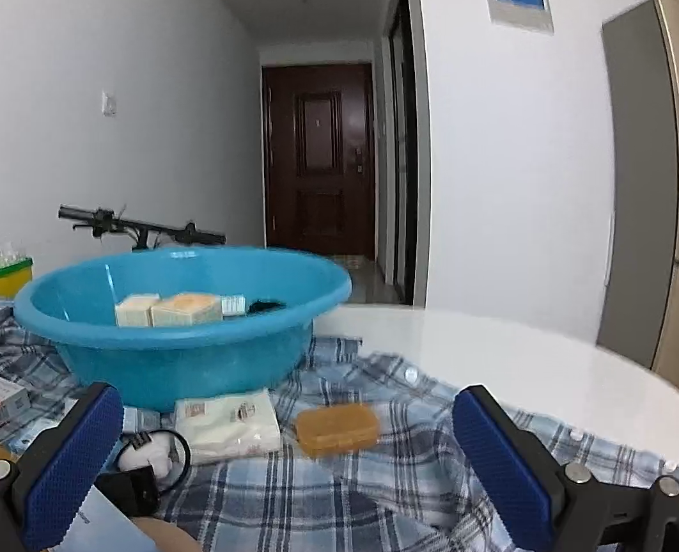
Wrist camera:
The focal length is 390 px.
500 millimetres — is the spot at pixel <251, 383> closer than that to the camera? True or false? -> true
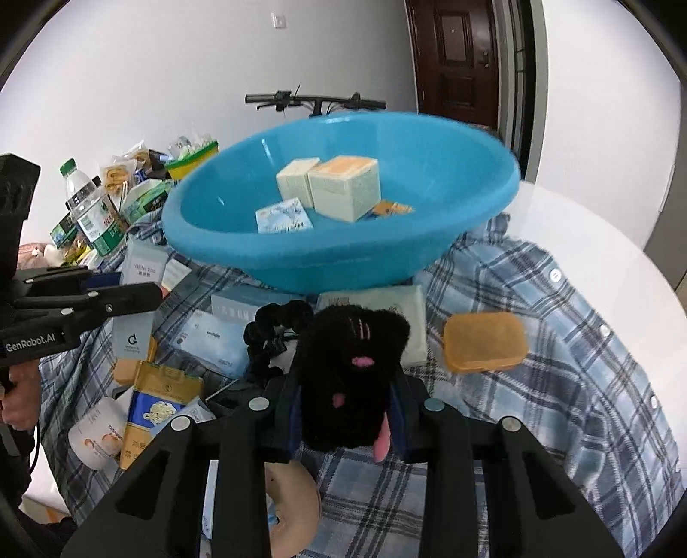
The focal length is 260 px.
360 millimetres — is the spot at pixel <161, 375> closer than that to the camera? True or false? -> true
